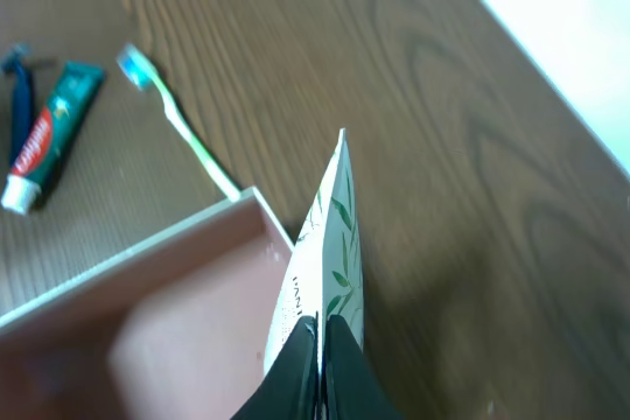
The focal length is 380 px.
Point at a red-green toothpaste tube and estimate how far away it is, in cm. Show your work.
Position in the image: (61, 116)
Edge pixels: (12, 210), (87, 65)
Span in the image = √((87 − 12)² + (210 − 65)²) = 163 px
Physical span ≈ 14.6 cm
Distance from the camera = focal length × physical span ÷ span in the image = 380 × 14.6 ÷ 163 = 34.0 cm
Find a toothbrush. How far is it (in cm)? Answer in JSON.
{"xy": [137, 65], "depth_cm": 34.8}
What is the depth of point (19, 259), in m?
0.297
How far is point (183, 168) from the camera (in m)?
0.330
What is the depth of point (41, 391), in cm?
26.5
